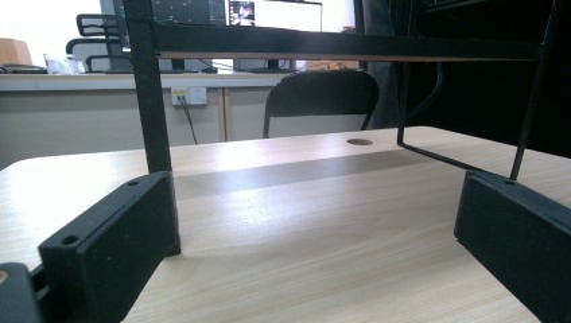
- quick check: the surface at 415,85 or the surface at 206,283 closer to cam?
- the surface at 206,283
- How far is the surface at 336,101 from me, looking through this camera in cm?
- 121 cm
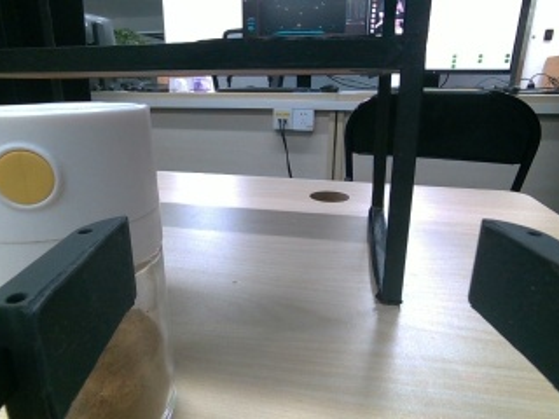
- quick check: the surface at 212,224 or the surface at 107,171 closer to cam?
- the surface at 107,171
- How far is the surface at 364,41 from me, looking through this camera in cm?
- 21 cm
